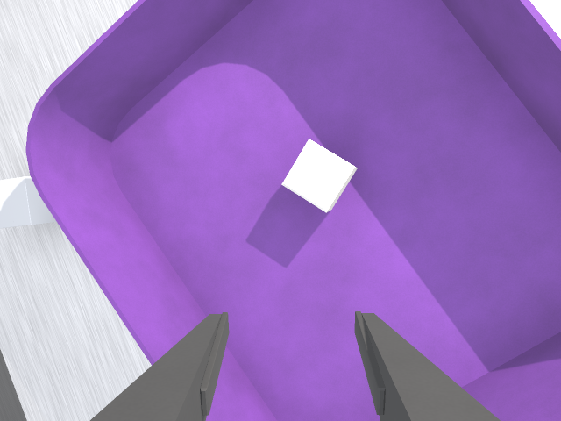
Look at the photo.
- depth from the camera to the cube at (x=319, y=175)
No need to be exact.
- Roughly 27 centimeters from the viewpoint.
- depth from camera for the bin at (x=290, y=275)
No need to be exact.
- I'd estimate 32 centimeters.
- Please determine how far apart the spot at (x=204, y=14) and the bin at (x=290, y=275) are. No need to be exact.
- Straight line: 19 centimeters.
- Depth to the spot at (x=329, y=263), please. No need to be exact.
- That's 31 centimeters.
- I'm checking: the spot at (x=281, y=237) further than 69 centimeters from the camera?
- no
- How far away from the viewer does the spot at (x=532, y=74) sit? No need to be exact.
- About 24 centimeters from the camera.
